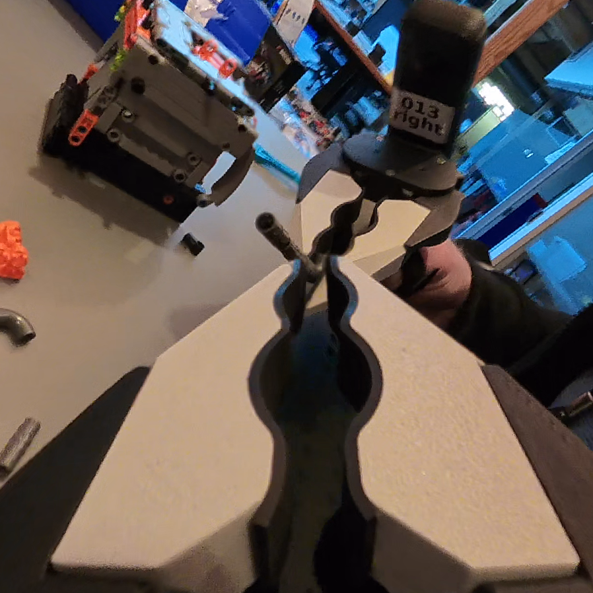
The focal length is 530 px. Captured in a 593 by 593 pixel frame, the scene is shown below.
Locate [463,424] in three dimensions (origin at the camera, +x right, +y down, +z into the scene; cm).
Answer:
(2.6, 2.0, 8.1)

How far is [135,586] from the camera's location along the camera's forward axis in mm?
61

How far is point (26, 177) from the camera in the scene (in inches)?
12.37

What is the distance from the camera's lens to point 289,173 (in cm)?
64.1

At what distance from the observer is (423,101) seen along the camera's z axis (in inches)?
12.32

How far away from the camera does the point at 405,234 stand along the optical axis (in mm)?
277

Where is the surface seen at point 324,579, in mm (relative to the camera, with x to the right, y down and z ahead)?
(14, 137, 250)

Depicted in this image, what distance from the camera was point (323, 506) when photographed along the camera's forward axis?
0.284 meters

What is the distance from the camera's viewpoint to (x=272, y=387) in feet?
0.329

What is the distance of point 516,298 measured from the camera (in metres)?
0.430

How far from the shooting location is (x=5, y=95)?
35.2 centimetres
